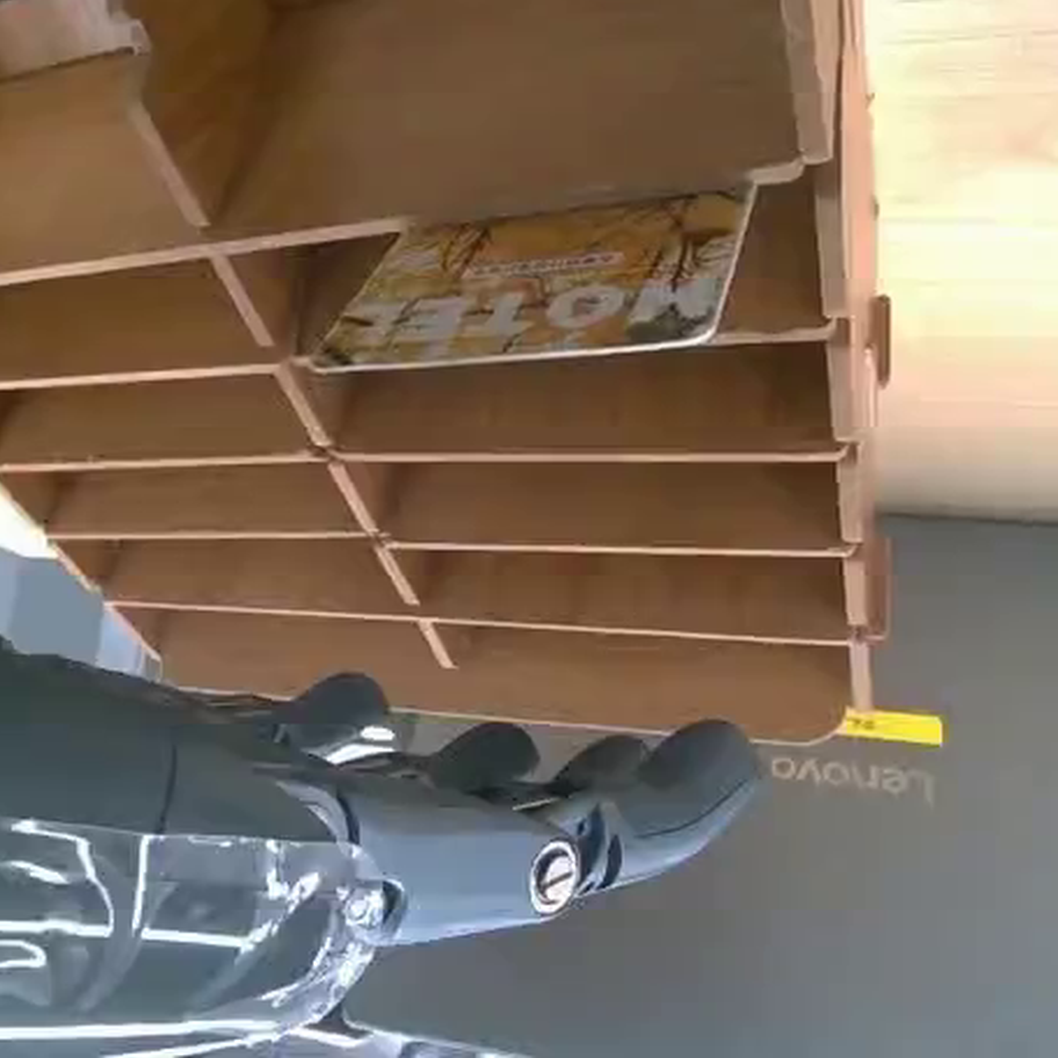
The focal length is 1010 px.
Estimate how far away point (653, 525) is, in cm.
18.9
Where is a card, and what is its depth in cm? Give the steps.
Location: (537, 284)
Edge pixels: (343, 310), (737, 263)
Apparent size = √((737 − 343)² + (310 − 263)²) = 397 px
Actual size ≈ 5.1 cm
Depth = focal length × actual size ÷ apparent size = 1010 × 5.1 ÷ 397 = 13.0 cm
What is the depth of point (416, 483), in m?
0.21
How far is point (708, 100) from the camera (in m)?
0.13
